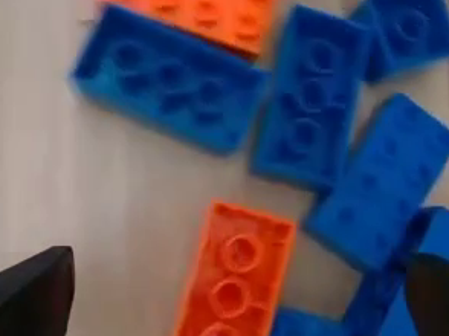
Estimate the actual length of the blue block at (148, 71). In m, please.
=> ~0.063 meters
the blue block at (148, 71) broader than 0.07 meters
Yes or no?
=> no
